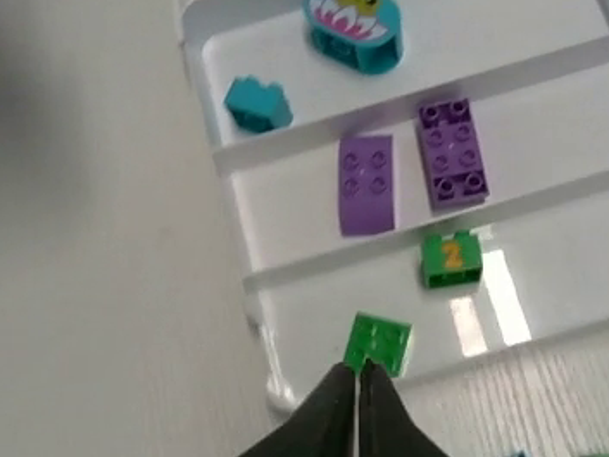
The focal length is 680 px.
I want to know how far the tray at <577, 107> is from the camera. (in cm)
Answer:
40.9 centimetres
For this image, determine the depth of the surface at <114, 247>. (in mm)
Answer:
441 millimetres
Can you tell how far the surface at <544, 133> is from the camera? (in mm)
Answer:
408 millimetres
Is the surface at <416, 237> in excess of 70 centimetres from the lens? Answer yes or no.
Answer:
No
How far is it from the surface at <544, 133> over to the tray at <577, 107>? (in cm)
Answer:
2.7 centimetres
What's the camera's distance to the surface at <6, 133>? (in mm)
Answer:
488 millimetres
